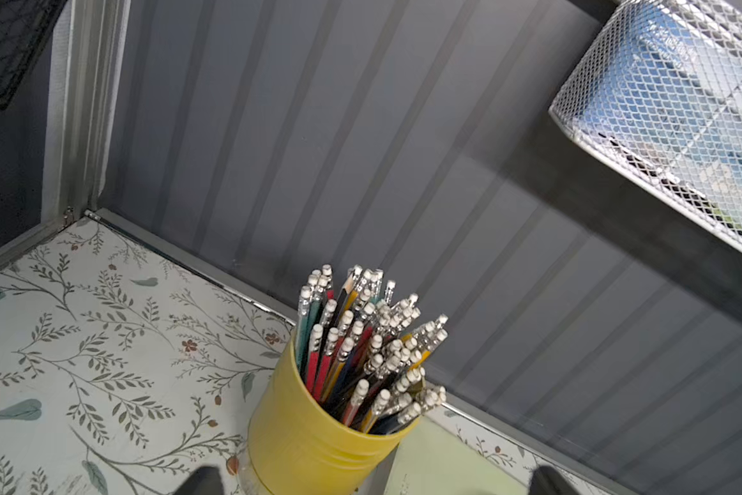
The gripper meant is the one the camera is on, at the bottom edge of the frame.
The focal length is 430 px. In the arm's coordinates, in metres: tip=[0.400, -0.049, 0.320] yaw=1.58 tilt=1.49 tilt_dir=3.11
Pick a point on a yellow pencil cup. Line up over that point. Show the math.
Yellow pencil cup: pixel (318, 451)
Going straight down, the gripper lands: below the picture
Offset right in the picture ≈ 0.052 m
Offset up in the picture ≈ 0.127 m
Picture right, in the arm's axes = (cos(yaw), sin(yaw)) = (cos(1.58), sin(1.58)) = (-0.009, 1.000)
Picture up, in the arm's axes = (-sin(yaw), cos(yaw)) = (-1.000, -0.009)
Move = offset right × picture right + offset up × picture up = 0.052 × (-0.009, 1.000) + 0.127 × (-1.000, -0.009) = (-0.127, 0.051) m
Goal = tip + move = (0.400, -0.049) + (-0.127, 0.051) = (0.273, 0.002) m
Length of the move = √((-0.127)² + 0.051²) = 0.137 m
Already lined up (within 0.02 m)? 0.137 ≥ 0.02, so no
